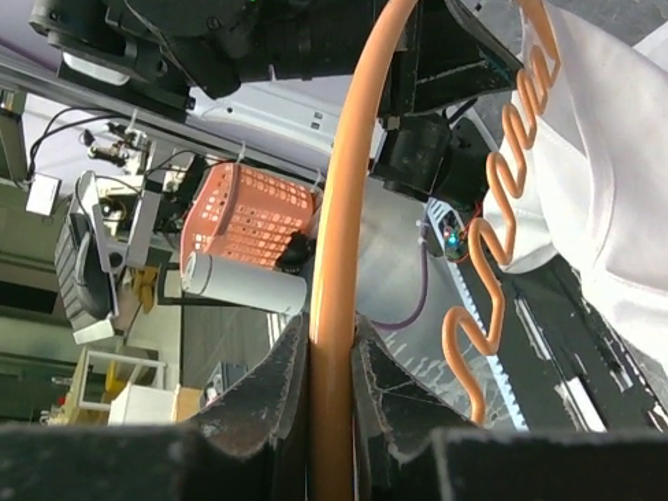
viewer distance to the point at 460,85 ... 13 inches.
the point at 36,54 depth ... 29 inches.
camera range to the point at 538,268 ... 20 inches.
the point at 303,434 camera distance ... 4 inches.
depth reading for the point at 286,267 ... 38 inches.
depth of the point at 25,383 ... 196 inches.
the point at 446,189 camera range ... 23 inches.
